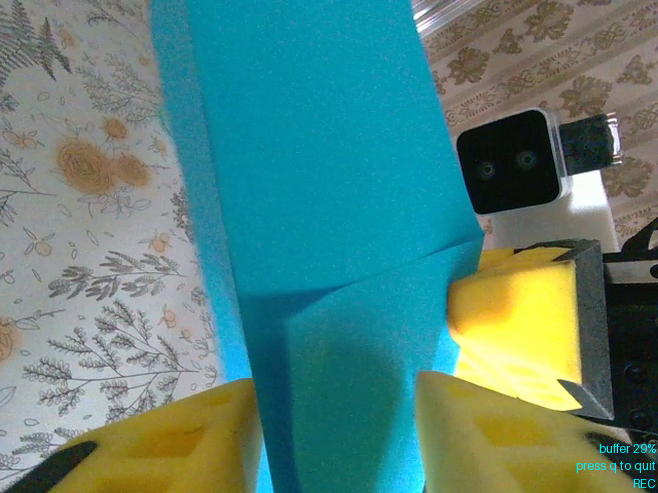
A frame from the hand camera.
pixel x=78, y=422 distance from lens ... 23 cm
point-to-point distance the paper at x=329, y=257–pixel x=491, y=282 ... 5 cm
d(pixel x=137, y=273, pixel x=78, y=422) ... 11 cm
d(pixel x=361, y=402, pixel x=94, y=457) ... 5 cm
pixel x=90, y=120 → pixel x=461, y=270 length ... 32 cm
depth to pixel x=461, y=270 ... 12 cm
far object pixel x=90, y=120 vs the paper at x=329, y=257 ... Pixel x=90, y=120
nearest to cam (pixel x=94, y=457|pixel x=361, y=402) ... Pixel x=94, y=457
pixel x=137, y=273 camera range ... 30 cm
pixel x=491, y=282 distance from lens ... 11 cm
